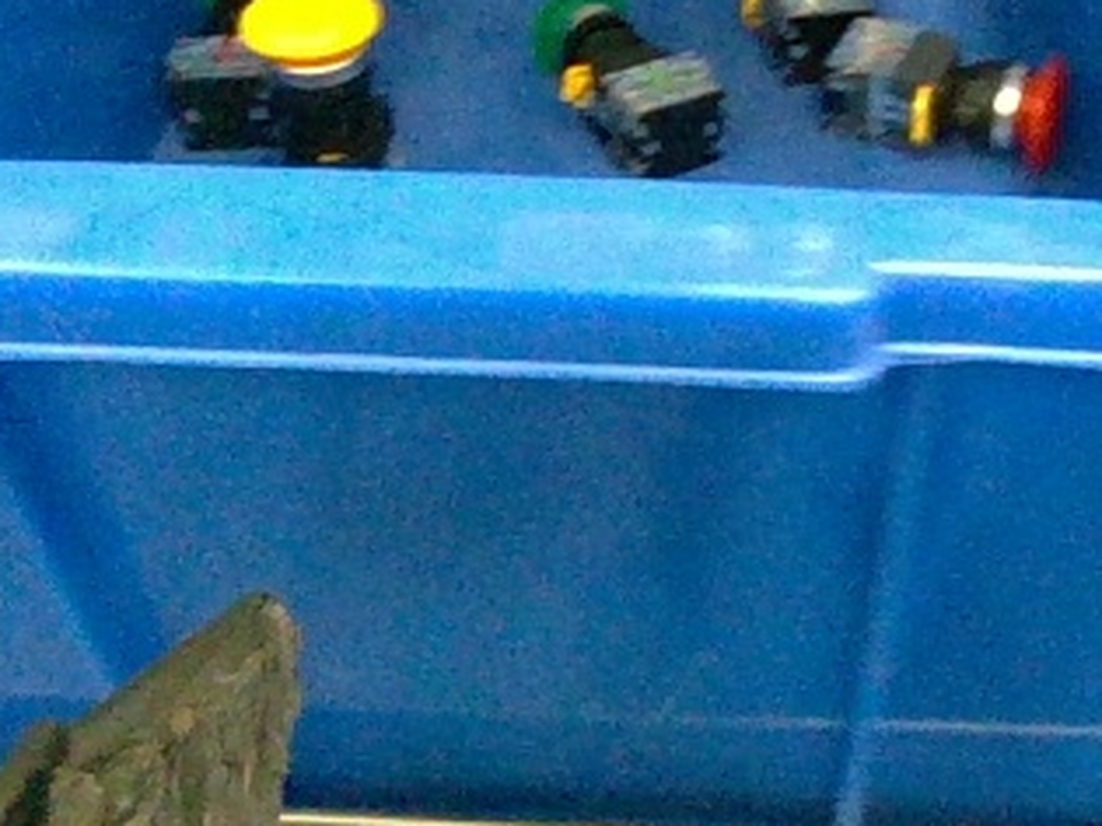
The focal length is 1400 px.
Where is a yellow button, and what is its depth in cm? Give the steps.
Location: (313, 19)
Edge pixels: (239, 26), (383, 26)
Span in pixels = 383 - 239 = 144 px
Actual span ~ 4.3 cm
Depth = focal length * actual span / span in pixels = 1400 * 4.3 / 144 = 41.8 cm
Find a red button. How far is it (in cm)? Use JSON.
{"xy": [1033, 113], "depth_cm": 44.5}
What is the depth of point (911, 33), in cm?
45.6
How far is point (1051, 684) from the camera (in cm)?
24.2
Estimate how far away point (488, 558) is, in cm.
21.9
